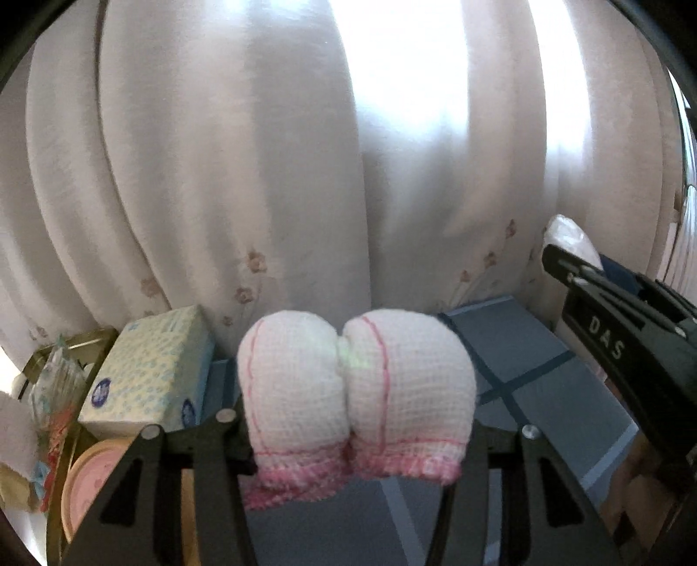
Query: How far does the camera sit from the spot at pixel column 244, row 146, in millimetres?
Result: From the viewpoint of this photo, the spot at pixel column 244, row 146 is 155 mm away.
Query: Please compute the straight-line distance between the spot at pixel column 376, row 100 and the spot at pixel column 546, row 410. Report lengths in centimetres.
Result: The direct distance between the spot at pixel column 376, row 100 and the spot at pixel column 546, row 410 works out to 27 cm.
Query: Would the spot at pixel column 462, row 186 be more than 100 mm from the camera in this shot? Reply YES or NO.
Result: YES.
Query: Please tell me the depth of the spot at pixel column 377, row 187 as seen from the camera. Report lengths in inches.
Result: Looking through the camera, the spot at pixel column 377, row 187 is about 8 in away.
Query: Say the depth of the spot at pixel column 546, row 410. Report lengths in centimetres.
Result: Along the camera's viewing axis, the spot at pixel column 546, row 410 is 15 cm out.
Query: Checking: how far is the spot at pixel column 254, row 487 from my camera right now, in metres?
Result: Relative to the camera, the spot at pixel column 254, row 487 sits at a depth of 0.07 m.
